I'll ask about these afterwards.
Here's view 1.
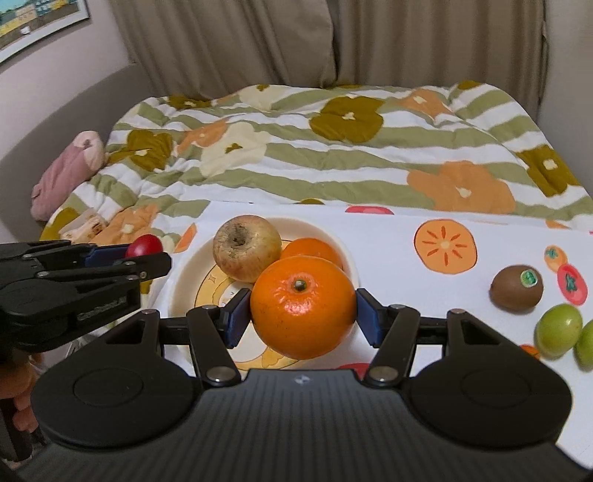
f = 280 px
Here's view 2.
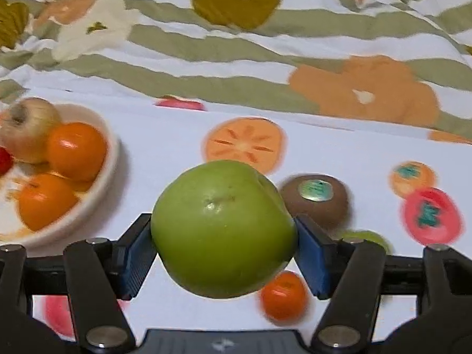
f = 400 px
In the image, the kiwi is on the right.
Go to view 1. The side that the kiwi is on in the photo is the right.
